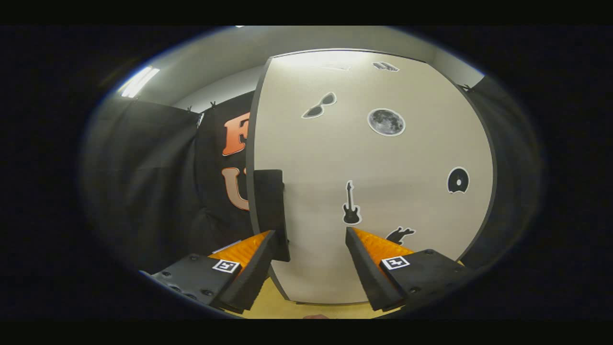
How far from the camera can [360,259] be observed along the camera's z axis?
0.093m

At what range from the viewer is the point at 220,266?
6.3 centimetres

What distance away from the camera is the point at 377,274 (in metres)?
0.063

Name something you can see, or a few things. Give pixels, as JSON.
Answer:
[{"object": "cabinet door", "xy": [373, 182]}, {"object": "dark handle", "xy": [271, 211]}]

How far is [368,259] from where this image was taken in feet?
0.274

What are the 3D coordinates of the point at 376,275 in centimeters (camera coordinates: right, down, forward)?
(4.8, 7.2, 6.3)

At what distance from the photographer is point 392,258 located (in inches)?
2.79

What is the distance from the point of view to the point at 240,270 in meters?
0.068

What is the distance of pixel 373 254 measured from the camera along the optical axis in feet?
0.292

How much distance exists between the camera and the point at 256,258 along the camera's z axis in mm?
87

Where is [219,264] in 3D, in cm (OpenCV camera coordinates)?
(-6.3, 6.8, 6.5)
